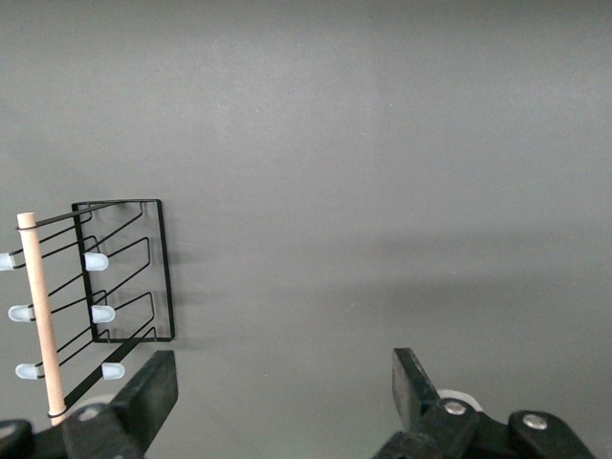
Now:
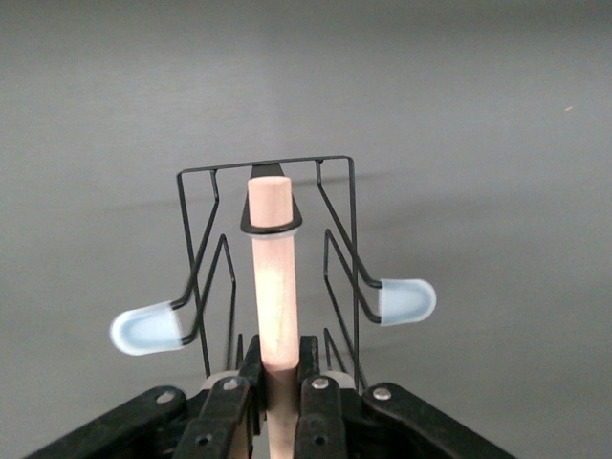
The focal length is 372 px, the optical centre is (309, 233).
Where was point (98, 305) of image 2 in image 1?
[208, 247]
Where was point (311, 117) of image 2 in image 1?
[408, 86]
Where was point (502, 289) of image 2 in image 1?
[580, 259]
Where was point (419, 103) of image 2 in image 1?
[510, 76]
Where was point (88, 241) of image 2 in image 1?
[205, 190]
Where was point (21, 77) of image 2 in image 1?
[167, 48]
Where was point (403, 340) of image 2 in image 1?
[477, 301]
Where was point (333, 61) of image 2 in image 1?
[432, 36]
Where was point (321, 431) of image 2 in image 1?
on the gripper
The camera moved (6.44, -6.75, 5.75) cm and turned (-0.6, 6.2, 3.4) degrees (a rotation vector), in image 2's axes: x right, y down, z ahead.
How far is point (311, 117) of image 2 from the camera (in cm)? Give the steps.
In image 1: (408, 86)
Lens distortion: small
Without the rotation = (408, 86) rotated by (0.6, -6.2, -3.4) degrees = (358, 80)
Disparity in x = 358 - 311 = 47 px
Pixels from centre = 358 - 309 = 49 px
Depth = (focal length · move right - pixels from centre · move ahead) / disparity = (372 · 6.44 - 49 · 5.75) / 47 = (2395.68 - 281.75) / 47 = 2113.93 / 47 = 45.0 cm
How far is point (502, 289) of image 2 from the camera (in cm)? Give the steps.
In image 1: (580, 259)
Lens distortion: small
Without the rotation = (580, 259) rotated by (0.6, -6.2, -3.4) degrees = (523, 240)
Disparity in y = 240 - 289 = -49 px
Pixels from centre = 240 - 233 = 7 px
Depth = (focal length · move down - pixels from centre · move ahead) / disparity = (372 · (-6.75) - 7 · 5.75) / (-49) = (-2511 - 40.25) / (-49) = -2551.25 / (-49) = 52.1 cm
